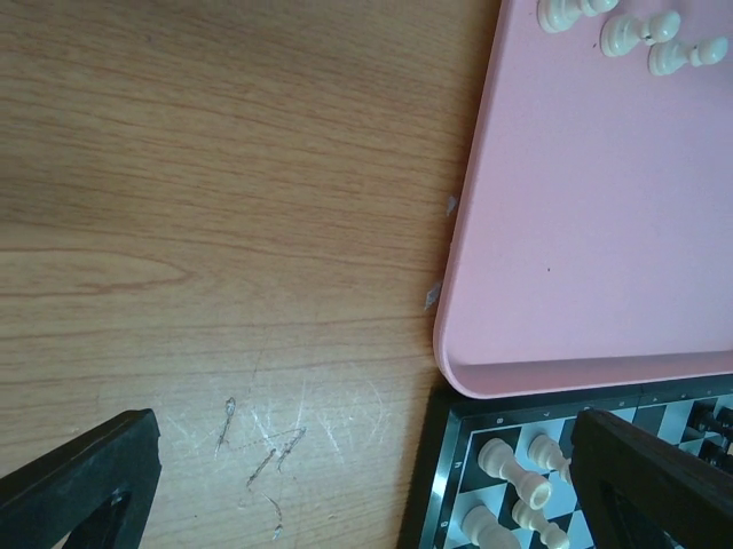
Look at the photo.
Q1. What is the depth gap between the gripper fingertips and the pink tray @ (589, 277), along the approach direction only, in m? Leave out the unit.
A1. 0.139

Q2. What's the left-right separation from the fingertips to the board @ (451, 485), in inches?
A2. right 1.6

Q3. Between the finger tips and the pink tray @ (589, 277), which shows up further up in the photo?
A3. the pink tray @ (589, 277)

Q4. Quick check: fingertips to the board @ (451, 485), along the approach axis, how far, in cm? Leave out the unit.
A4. 7.4

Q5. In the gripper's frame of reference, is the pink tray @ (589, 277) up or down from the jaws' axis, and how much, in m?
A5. down 0.026

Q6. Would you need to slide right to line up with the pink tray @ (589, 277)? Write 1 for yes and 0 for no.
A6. 1

